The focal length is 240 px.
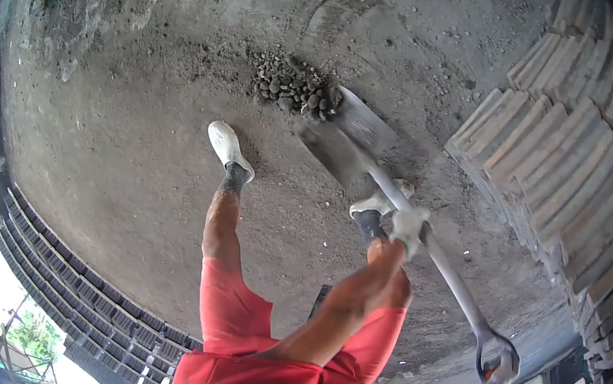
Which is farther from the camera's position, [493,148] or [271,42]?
[271,42]

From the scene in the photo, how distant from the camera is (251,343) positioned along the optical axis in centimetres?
41.0

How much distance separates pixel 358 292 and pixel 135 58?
1149mm

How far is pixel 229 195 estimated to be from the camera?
0.633m

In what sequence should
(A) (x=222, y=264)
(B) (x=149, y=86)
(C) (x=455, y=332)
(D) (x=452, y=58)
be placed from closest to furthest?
(A) (x=222, y=264) → (D) (x=452, y=58) → (B) (x=149, y=86) → (C) (x=455, y=332)

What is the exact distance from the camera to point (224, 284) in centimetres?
44.7

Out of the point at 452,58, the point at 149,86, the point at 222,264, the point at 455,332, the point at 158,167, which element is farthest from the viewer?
the point at 455,332

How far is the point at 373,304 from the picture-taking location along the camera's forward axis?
0.362 metres

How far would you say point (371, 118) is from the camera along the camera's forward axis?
2.252ft

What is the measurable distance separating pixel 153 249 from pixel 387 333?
1446 millimetres

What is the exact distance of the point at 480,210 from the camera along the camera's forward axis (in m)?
0.805

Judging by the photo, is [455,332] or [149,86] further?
[455,332]

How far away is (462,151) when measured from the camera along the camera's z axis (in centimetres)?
63.0

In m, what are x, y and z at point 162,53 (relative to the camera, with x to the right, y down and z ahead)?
(-0.549, -0.543, 0.695)

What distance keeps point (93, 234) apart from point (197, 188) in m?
1.393

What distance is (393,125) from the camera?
0.731 metres

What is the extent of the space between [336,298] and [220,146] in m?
0.661

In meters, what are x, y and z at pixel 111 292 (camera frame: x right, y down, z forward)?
(-2.061, 1.065, 1.748)

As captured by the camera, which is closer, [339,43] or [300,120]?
[339,43]

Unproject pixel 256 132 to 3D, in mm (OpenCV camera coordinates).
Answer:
(-174, -209, 815)

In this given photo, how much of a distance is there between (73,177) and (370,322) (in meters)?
1.919

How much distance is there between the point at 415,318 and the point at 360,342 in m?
1.132

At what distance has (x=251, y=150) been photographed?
2.807 feet
